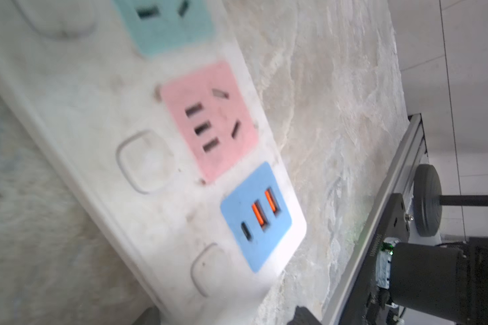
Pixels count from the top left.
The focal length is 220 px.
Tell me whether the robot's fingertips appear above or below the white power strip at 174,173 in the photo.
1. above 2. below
2.

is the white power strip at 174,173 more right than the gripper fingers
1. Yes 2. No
2.

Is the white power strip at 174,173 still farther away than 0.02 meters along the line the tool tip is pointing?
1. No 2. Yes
1.

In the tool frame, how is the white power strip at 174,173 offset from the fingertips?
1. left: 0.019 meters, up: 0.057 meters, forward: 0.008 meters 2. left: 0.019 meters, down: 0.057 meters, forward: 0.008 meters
1.

